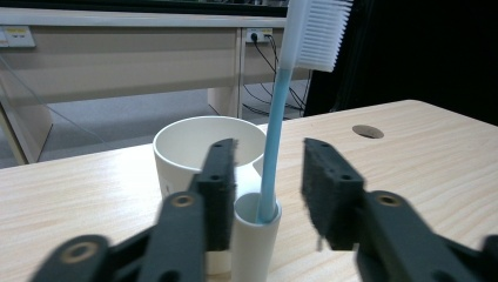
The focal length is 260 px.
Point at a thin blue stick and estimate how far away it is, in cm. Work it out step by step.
Position in the image: (284, 73)
Edge pixels: (264, 222), (283, 69)
Span in pixels = sqrt((283 - 264)**2 + (222 - 69)**2) = 154 px
Real span ~ 5.3 cm
Distance = focal length * real span / span in pixels = 260 * 5.3 / 154 = 8.9 cm
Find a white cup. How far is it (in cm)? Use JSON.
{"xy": [183, 140], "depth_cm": 19.2}
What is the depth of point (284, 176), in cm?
30.0
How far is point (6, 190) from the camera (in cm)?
25.4
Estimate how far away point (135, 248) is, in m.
0.063
